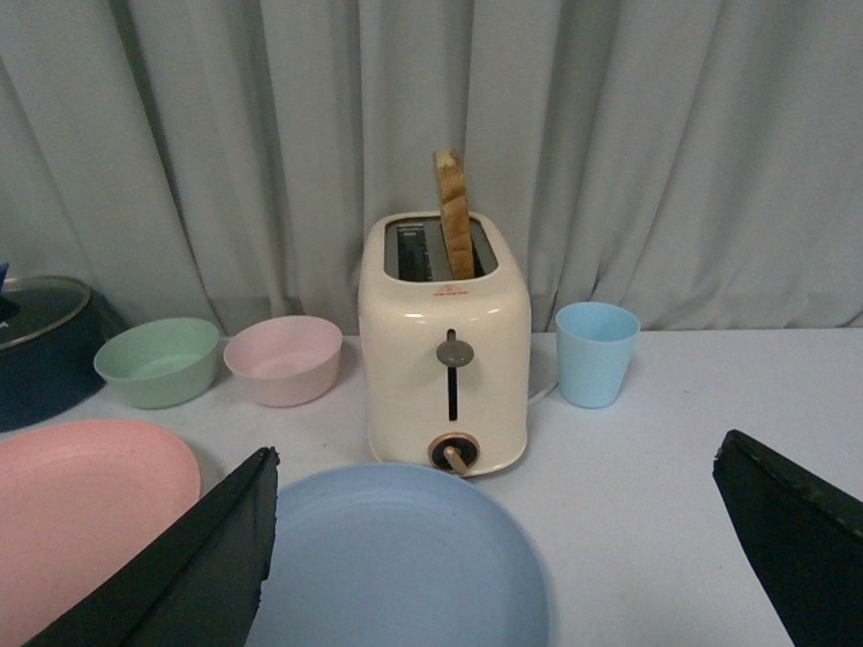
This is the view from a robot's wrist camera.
Q1. Suppose the toaster at (445, 343) stays put and the light blue cup at (595, 367) gets nudged toward it. Seen from the camera, does the light blue cup at (595, 367) slide left or right?
A1. left

Q2. Reading the picture like a line of English text, which of the light blue cup at (595, 367) or the toaster at (445, 343) would you reach last?
A2. the light blue cup

